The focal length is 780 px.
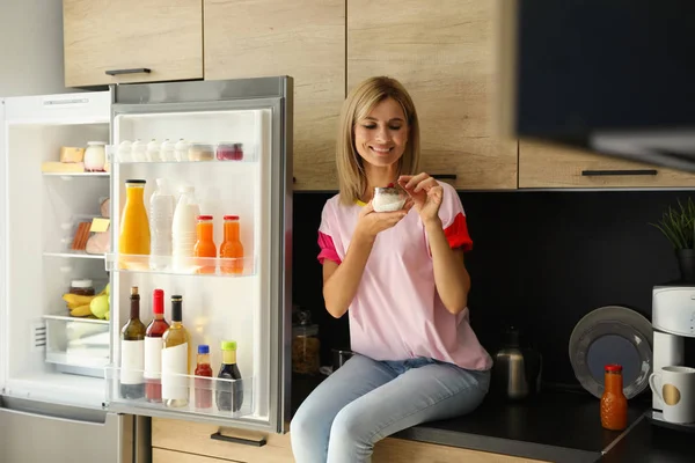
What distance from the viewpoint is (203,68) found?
2420 mm

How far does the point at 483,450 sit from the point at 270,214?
79 cm

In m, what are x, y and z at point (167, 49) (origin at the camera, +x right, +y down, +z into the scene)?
(-0.57, -0.57, 2.46)

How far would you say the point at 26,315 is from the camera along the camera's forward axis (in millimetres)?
2578

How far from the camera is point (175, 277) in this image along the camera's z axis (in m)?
2.21

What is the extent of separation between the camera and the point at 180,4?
2.43 m

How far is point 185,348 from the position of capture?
214cm

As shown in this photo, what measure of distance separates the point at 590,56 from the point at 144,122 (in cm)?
214

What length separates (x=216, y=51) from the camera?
239 cm

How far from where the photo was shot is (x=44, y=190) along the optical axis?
2602 mm

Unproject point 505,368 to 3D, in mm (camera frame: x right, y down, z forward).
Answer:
(427, 371, 2109)

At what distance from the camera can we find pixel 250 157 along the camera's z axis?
2029 millimetres

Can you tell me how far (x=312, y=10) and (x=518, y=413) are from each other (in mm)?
1257

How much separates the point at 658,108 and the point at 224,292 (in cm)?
201

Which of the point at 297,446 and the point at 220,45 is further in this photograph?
the point at 220,45

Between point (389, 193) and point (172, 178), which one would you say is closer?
point (389, 193)

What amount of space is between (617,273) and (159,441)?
55.5 inches

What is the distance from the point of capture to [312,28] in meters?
2.26

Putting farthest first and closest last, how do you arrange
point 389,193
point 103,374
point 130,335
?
point 103,374 → point 130,335 → point 389,193

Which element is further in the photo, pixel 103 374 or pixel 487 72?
pixel 103 374

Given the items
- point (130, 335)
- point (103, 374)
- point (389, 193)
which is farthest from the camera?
point (103, 374)

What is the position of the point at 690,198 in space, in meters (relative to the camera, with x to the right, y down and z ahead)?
(0.92, -0.09, 2.08)

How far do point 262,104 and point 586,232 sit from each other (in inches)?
38.7
